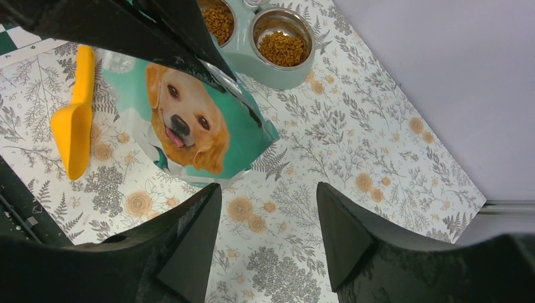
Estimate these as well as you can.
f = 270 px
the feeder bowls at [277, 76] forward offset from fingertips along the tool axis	37.3 cm
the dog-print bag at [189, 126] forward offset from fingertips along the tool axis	9.2 cm
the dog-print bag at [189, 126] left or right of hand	Left
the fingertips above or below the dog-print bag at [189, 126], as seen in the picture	Below
